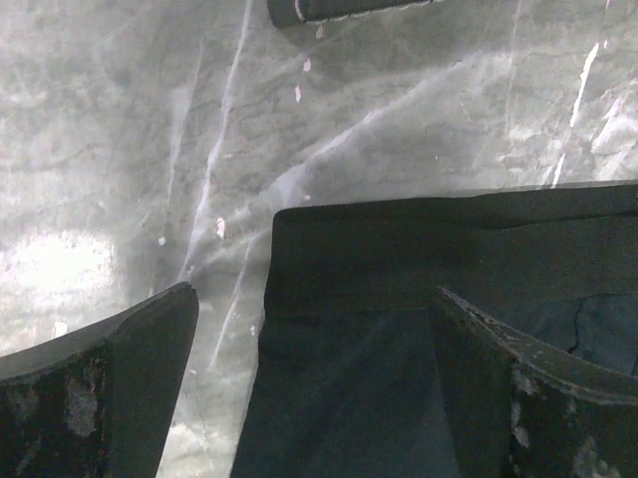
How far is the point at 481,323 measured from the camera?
4.11 inches

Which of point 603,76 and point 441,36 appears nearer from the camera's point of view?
point 441,36

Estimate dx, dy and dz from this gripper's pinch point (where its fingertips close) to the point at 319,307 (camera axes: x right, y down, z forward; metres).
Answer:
(0.003, 0.009, 0.023)

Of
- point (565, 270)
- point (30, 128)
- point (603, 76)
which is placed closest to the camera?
point (30, 128)

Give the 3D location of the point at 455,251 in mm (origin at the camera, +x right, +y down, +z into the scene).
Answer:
(56, 5, 177)

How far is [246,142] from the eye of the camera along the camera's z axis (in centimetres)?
14.2

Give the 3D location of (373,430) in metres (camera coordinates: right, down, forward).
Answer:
(0.027, 0.094, 0.210)

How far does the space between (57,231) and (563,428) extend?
5.74 inches

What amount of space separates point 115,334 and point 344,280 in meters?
0.092

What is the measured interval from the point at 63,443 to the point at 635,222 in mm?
227

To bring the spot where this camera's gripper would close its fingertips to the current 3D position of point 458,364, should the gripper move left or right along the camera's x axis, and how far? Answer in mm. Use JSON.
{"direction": "right", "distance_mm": 40}

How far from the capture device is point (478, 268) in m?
0.183

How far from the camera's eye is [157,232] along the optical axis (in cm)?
14.6

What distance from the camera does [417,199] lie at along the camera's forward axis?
16.4 cm

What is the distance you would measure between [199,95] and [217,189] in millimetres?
31

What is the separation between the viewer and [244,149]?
0.466ft

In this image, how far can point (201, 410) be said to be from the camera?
18.2cm

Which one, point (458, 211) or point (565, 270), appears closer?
point (458, 211)

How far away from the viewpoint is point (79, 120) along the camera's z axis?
128 millimetres

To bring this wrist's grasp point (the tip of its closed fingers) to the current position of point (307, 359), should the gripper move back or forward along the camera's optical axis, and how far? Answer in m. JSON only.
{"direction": "forward", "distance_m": 0.033}

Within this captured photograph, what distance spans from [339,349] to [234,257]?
6.2 centimetres

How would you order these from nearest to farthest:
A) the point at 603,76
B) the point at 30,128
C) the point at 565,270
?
the point at 30,128, the point at 603,76, the point at 565,270

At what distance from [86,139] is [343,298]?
0.106 meters

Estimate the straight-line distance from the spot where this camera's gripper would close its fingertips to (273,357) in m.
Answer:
0.045

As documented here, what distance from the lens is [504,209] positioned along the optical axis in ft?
0.575

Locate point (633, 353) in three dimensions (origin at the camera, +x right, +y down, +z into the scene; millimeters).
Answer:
(173, 63, 230)

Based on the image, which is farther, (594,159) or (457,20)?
(594,159)
